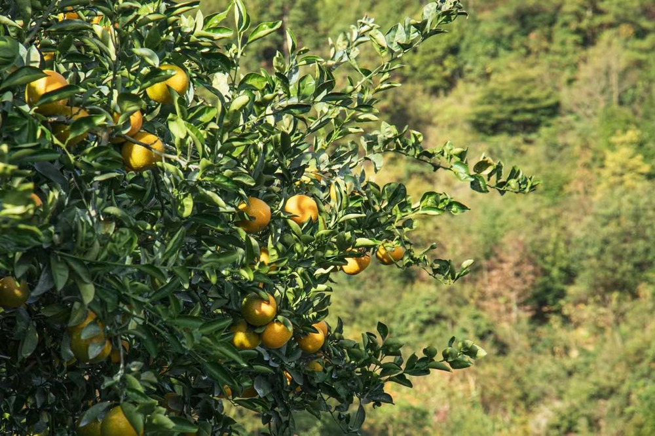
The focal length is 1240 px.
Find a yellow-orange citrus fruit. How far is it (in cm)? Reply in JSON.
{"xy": [86, 342], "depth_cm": 189.1}
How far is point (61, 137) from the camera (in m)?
1.91
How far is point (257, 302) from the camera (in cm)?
210.6
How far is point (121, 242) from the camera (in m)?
1.78
